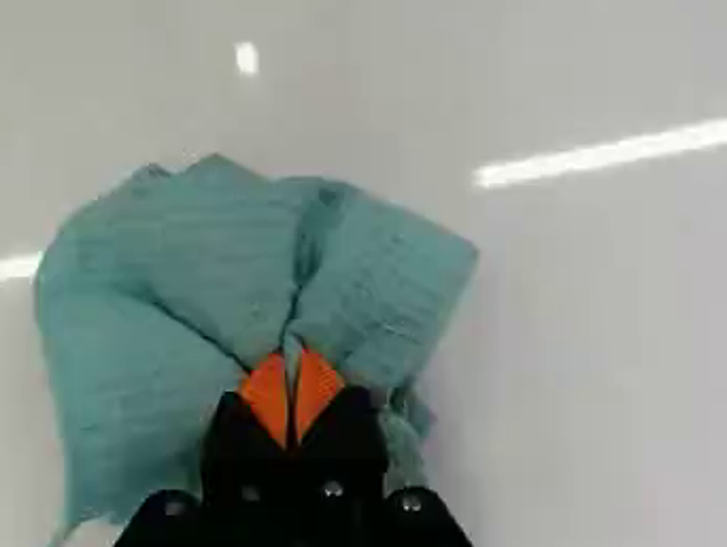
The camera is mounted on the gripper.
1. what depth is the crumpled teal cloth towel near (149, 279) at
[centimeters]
17.4 centimeters.
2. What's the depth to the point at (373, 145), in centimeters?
25.0 centimeters.
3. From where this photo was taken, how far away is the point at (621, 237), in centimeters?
24.0 centimeters.
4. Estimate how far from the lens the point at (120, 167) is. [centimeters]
24.0 centimeters.
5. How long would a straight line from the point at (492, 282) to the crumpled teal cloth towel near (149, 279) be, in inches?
5.6 inches.
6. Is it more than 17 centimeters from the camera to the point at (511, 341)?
Yes.
